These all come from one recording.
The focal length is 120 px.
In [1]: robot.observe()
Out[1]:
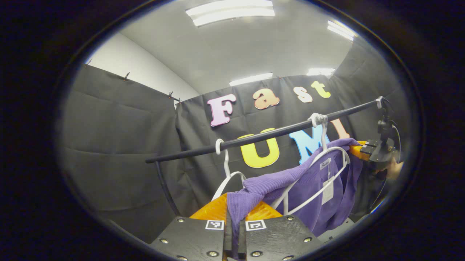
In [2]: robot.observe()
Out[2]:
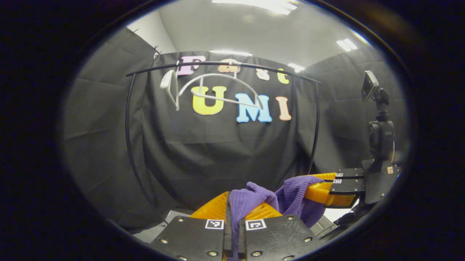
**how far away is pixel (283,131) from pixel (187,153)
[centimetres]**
Around 99 cm.

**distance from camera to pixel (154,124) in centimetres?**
Around 94 cm.

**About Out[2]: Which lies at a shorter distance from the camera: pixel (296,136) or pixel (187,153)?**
Pixel (187,153).

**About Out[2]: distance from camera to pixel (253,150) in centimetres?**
Around 107 cm.

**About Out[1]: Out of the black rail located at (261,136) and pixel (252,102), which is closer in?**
The black rail located at (261,136).

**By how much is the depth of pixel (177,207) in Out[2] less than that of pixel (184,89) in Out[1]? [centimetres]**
105 cm.

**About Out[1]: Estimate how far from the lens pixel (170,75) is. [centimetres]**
Around 158 cm.

